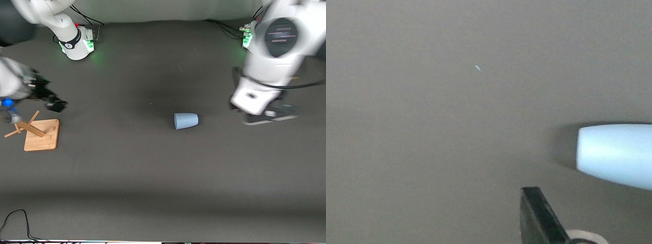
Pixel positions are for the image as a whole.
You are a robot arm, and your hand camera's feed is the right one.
**how far in front of the tool tip is the cup at pixel 632,156, along the approach**
about 25.8 centimeters

**Does reaching the cup at pixel 632,156 mean moving the hand left or right?**
right

